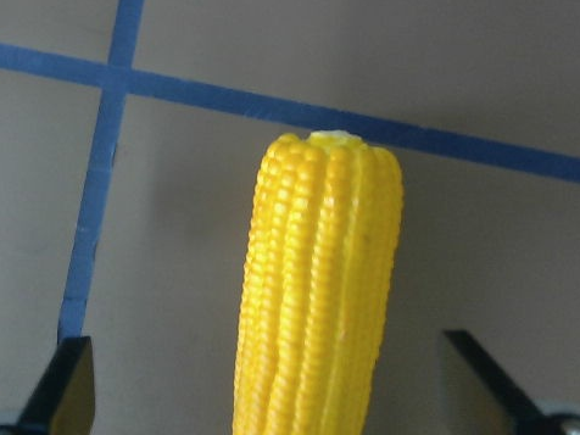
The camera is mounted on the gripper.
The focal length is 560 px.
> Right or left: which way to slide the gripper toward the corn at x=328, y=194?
From what I can see, right.
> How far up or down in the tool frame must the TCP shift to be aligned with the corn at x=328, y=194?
Move the gripper 39 millimetres up.
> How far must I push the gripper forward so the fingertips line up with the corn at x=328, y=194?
28 millimetres.
